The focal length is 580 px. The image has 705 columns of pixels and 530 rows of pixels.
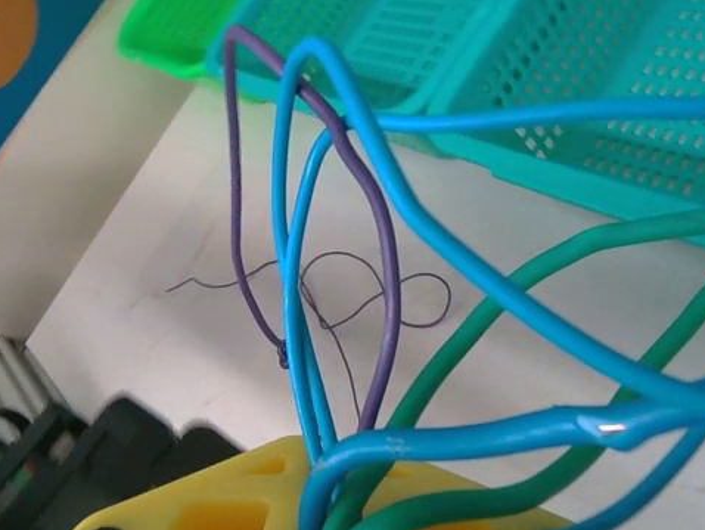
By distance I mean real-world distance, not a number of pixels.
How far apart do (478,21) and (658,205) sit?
0.17m

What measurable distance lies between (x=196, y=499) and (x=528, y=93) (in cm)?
34.7

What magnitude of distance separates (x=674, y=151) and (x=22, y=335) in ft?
2.44

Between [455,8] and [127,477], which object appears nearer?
[127,477]

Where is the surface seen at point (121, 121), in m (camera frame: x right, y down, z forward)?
(-0.297, -0.184, 0.725)

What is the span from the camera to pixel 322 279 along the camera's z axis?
465 millimetres

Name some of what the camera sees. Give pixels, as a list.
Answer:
- dark thin wire [347,291]
- strands [443,349]

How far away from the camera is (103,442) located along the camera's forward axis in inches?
5.33

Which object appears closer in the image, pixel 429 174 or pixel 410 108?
pixel 410 108

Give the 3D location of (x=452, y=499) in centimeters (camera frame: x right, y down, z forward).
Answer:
(1.1, 2.6, 6.5)

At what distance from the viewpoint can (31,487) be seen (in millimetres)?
132

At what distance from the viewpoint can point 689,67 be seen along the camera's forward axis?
374 mm

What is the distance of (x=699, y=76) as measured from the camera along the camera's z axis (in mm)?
369

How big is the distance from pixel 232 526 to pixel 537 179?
0.24 meters

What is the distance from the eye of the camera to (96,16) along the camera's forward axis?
0.67 meters

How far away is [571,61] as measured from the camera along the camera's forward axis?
37.5 cm

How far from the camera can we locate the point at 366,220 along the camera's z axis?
467mm

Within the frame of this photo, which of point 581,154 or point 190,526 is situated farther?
point 581,154
